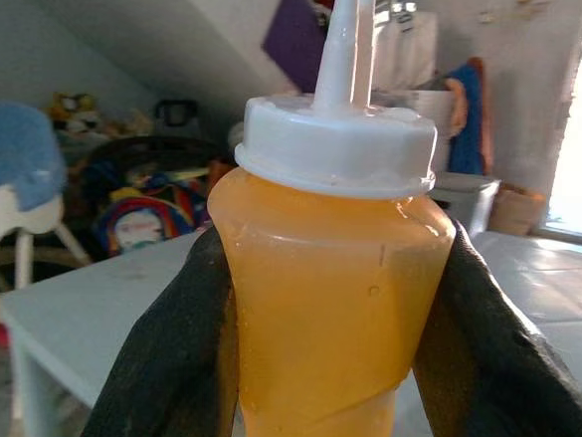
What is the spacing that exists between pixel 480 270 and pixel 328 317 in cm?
2.7

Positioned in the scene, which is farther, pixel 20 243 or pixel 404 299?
pixel 20 243

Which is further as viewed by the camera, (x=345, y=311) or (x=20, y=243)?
(x=20, y=243)

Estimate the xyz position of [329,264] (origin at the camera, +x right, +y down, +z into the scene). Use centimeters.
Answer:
(0.6, 0.7, 6.2)

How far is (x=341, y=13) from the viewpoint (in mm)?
68

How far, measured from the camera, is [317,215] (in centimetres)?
6.4

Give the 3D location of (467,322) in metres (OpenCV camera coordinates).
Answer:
(0.028, 0.017, 0.064)

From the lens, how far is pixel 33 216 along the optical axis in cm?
96.7

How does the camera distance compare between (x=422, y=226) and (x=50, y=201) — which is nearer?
(x=422, y=226)

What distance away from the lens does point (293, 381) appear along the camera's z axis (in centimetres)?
7.4

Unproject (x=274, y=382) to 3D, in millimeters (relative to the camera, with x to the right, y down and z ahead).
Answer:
(-3, 31, 75)

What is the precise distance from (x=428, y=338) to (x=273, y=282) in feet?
0.107

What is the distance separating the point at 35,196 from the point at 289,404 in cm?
110.5

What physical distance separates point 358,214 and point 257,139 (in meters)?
0.021

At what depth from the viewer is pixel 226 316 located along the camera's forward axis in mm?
61

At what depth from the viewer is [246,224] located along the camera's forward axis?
6.4 cm

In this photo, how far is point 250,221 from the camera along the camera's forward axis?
0.209 feet

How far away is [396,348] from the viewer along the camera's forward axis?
2.83 inches

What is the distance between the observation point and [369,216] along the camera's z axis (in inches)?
2.53

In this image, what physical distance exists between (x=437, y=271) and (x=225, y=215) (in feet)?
0.121
